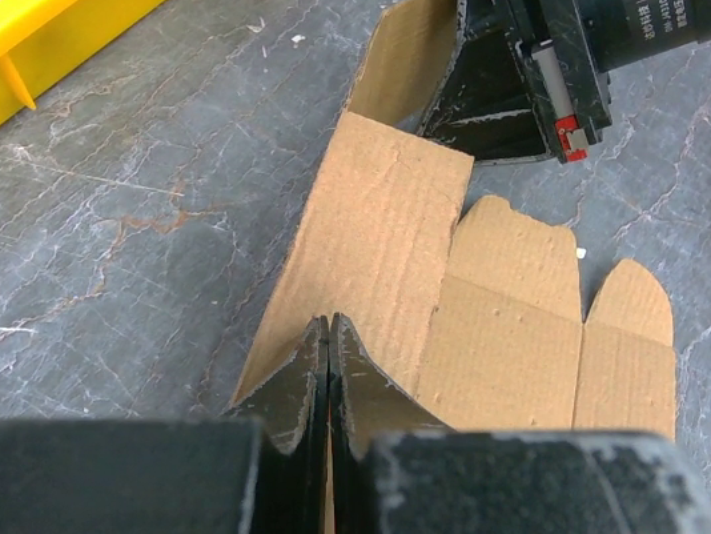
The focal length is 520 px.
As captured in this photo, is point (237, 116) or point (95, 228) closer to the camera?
point (95, 228)

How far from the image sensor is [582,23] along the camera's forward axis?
18.7cm

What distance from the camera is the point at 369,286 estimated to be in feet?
0.525

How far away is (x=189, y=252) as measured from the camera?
0.244 metres

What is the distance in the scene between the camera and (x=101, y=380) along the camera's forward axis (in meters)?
0.215

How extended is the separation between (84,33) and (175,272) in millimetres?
128

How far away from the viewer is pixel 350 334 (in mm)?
131

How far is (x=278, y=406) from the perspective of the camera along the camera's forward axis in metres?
0.086

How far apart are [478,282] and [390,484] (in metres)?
0.245

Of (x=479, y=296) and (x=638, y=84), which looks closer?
(x=479, y=296)

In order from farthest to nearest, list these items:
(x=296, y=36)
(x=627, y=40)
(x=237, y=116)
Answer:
(x=296, y=36), (x=237, y=116), (x=627, y=40)

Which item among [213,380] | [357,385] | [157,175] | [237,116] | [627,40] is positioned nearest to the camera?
[357,385]

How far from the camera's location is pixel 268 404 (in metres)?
0.087

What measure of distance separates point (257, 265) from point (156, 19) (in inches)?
6.22

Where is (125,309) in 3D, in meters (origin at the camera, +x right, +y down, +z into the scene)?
(-0.102, 0.019, 0.228)

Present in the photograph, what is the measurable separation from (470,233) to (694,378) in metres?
0.141

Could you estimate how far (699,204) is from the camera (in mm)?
327

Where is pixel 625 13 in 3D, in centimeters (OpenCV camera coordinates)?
(9.4, -8.9, 18.4)

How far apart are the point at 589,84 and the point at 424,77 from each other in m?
0.086

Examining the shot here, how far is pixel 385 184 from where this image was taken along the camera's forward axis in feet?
0.579

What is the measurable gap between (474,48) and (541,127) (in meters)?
0.044

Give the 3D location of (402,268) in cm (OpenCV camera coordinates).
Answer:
(1.5, 0.0, 16.7)

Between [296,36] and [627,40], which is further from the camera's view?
[296,36]
